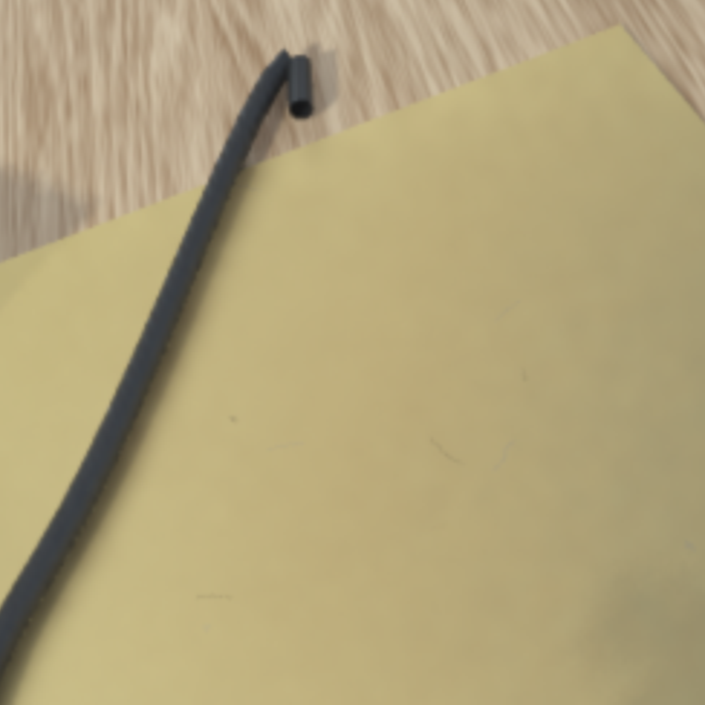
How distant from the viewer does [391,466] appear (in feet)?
0.613

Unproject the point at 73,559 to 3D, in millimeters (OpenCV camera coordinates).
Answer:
(-56, 41, 187)

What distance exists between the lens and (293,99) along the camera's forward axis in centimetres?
25.0

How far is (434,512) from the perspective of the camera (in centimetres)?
17.9

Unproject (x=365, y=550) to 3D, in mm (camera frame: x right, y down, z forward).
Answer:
(2, 37, 177)

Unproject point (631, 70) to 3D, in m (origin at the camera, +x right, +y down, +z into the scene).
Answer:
(0.065, -0.065, 0.241)

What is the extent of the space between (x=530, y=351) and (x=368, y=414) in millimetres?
35

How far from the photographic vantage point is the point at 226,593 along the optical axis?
17.7 cm

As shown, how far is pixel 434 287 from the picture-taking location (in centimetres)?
21.2

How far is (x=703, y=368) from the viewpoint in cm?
18.8

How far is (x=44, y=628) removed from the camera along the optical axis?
17.9cm

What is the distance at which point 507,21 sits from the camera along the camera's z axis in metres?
0.263

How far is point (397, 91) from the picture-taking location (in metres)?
0.255
